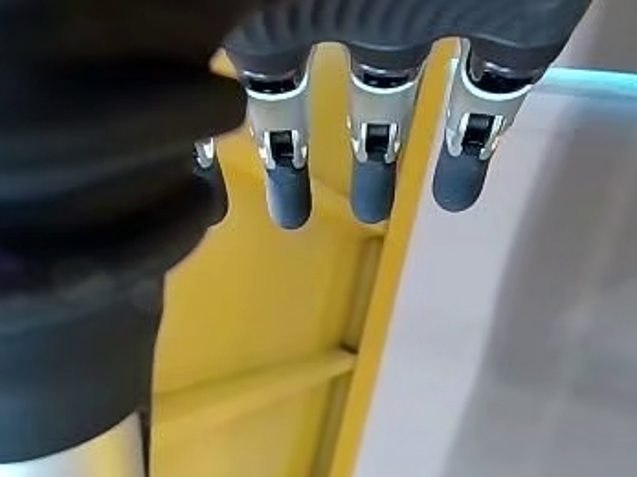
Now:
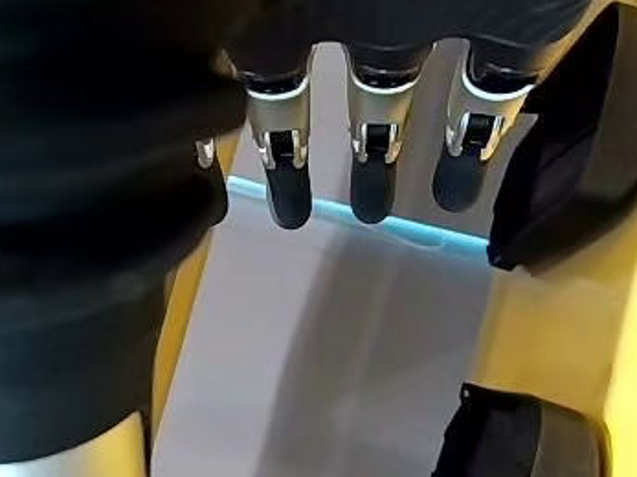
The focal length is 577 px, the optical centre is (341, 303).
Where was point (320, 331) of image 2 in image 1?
[549, 224]
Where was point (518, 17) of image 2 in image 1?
on the gripper
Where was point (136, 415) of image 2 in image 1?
on the gripper
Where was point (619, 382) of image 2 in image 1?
out of view
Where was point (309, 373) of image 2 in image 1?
[536, 273]
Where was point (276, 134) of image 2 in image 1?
on the gripper
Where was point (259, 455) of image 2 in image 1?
[481, 364]
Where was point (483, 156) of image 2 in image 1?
on the gripper
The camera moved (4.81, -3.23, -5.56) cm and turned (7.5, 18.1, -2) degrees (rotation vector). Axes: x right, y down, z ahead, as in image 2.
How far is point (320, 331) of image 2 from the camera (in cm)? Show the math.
In image 1: (549, 224)
Lens distortion: small
Corrected for the turn = (549, 224) rotated by (-7.5, -18.1, 2) degrees = (358, 307)
Disparity in x = 358 - 320 = 38 px
Pixels from centre = 358 - 341 = 17 px
Depth = (focal length * move right - pixels from centre * move ahead) / disparity = (577 * 4.81 - 17 * (-5.56)) / 38 = (2775.37 - (-94.52)) / 38 = 2869.89 / 38 = 75.5 cm
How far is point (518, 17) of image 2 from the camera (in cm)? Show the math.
In image 1: it moves with the camera, so can't triangulate
Depth by eye: about 8.3 cm
